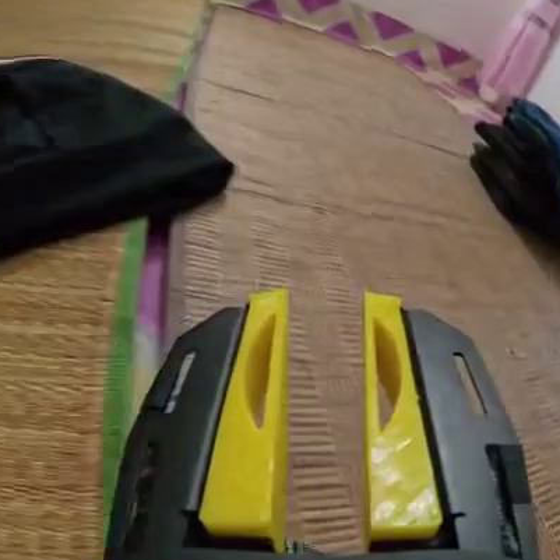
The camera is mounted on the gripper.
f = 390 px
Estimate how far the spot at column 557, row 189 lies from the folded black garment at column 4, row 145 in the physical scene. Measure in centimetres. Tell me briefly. Best guess: 80.4 cm.
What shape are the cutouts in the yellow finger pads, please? They are curved, like half ovals.
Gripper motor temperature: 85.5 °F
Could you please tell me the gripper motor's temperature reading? 85.5 °F
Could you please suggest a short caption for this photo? Gripper above mats with dark fabric nearby
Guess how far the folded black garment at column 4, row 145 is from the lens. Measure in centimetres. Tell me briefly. Close to 29.8 cm.
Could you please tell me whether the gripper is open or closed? The gripper is open, with a gap between its two jaws.
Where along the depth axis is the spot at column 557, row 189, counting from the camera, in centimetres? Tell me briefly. Around 58.9 cm.
